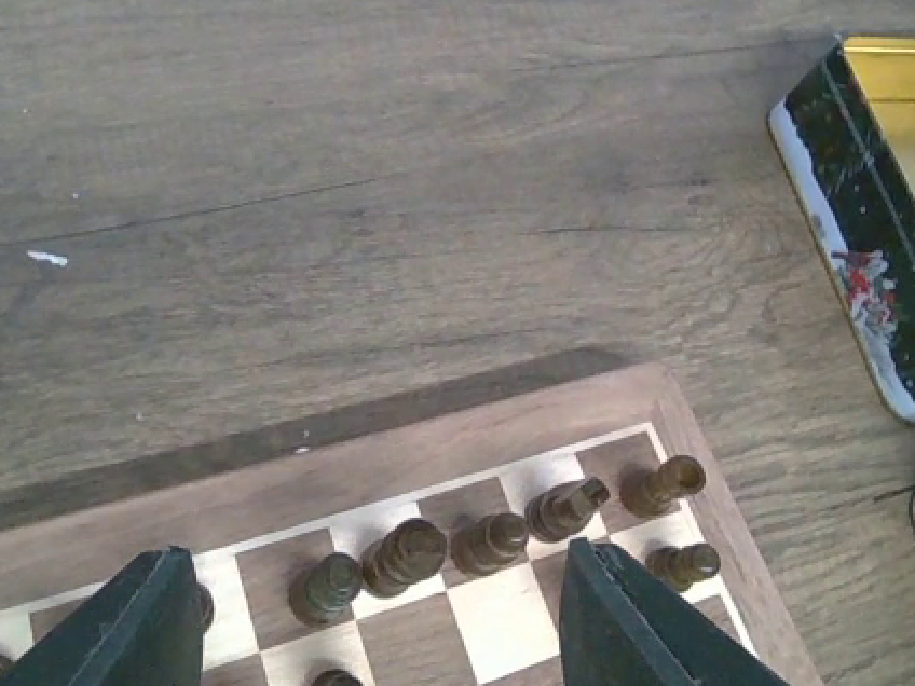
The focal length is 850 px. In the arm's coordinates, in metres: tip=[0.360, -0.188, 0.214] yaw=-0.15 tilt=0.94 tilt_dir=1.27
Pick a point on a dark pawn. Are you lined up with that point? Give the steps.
Dark pawn: at (404, 557)
Going straight down, the gripper lands at: (266, 683)
Error right in the picture ≈ 0.031 m
Error up in the picture ≈ 0.029 m
Picture right, in the arm's axes = (cos(yaw), sin(yaw)) = (cos(-0.15), sin(-0.15)) = (0.989, -0.149)
Picture up, in the arm's axes = (-sin(yaw), cos(yaw)) = (0.149, 0.989)
Move = error right * picture right + error up * picture up = 0.031 * (0.989, -0.149) + 0.029 * (0.149, 0.989) = (0.035, 0.024) m
New position = tip + move = (0.360, -0.188) + (0.035, 0.024) = (0.395, -0.164) m
Distance to move = sqrt(0.035^2 + 0.024^2) = 0.042 m
Lined up (within 0.02 m)? 0.042 >= 0.02, so no
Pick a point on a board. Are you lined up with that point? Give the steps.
Board: at (452, 659)
Going straight down, the gripper lands at: (266, 683)
Error right in the picture ≈ 0.057 m
Error up in the picture ≈ 0.008 m
Picture right, in the arm's axes = (cos(yaw), sin(yaw)) = (cos(-0.15), sin(-0.15)) = (0.989, -0.149)
Picture up, in the arm's axes = (-sin(yaw), cos(yaw)) = (0.149, 0.989)
Move = error right * picture right + error up * picture up = 0.057 * (0.989, -0.149) + 0.008 * (0.149, 0.989) = (0.058, -0.001) m
New position = tip + move = (0.360, -0.188) + (0.058, -0.001) = (0.418, -0.189) m
Distance to move = sqrt(0.058^2 + (-0.001)^2) = 0.058 m
Lined up (within 0.02 m)? 0.058 >= 0.02, so no
